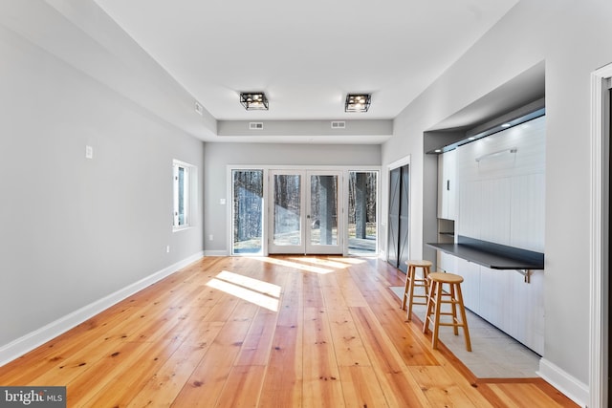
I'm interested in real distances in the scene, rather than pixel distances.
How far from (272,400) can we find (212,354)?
0.81 metres

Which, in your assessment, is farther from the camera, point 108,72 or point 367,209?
point 367,209

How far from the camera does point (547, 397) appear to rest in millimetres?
1990

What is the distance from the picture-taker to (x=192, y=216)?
6.49 m

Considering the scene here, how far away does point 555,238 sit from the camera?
6.86ft

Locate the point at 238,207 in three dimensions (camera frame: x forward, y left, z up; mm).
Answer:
(7047, 1509, -86)

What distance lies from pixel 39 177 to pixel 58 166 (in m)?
0.24

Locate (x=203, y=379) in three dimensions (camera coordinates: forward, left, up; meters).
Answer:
(2.17, 0.71, -1.21)

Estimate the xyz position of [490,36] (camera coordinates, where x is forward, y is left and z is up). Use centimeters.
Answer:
(288, -169, 153)

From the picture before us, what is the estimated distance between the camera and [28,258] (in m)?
2.54

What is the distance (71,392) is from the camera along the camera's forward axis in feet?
6.61

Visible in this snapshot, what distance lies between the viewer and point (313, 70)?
12.6ft

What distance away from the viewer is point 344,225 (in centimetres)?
705

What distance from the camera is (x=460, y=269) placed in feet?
12.2

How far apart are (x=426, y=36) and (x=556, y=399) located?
3074mm

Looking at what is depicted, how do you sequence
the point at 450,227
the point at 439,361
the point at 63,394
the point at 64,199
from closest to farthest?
the point at 63,394, the point at 439,361, the point at 64,199, the point at 450,227

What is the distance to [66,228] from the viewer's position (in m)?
2.96

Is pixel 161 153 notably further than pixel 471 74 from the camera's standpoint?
Yes

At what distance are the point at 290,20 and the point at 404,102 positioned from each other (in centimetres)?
286

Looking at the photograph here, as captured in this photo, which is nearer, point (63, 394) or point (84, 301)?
point (63, 394)

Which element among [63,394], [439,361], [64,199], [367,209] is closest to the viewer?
[63,394]

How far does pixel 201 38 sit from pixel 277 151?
3.95 meters

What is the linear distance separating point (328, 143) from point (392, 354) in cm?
515
